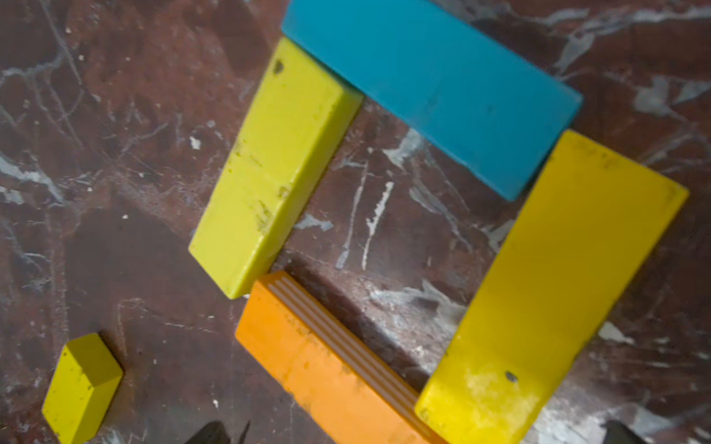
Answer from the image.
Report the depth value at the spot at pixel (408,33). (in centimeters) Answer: roughly 10.5 centimeters
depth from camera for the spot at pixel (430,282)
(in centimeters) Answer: roughly 12.7 centimeters
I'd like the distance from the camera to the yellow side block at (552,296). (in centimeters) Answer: roughly 9.3 centimeters
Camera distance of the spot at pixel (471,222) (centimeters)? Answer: roughly 11.7 centimeters
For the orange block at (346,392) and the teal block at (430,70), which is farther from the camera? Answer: the orange block
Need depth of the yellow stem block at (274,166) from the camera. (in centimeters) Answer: roughly 13.7 centimeters
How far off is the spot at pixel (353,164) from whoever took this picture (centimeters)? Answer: roughly 13.7 centimeters
